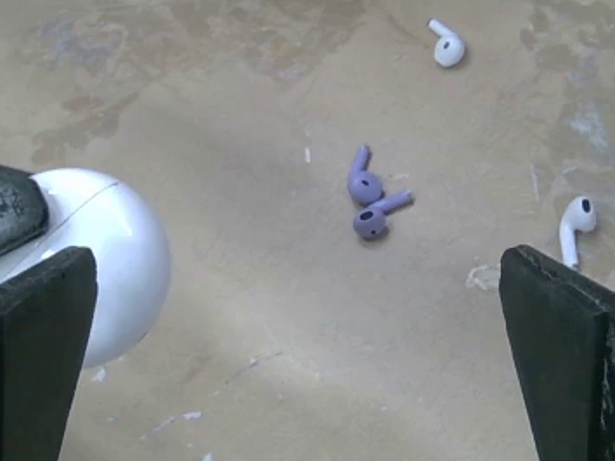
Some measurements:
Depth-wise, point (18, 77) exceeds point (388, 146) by 0.091 metres.
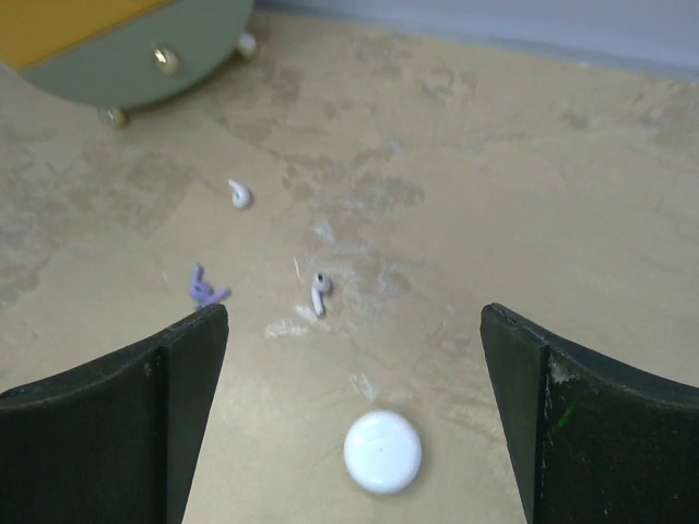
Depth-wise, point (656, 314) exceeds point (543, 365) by 0.196 metres.
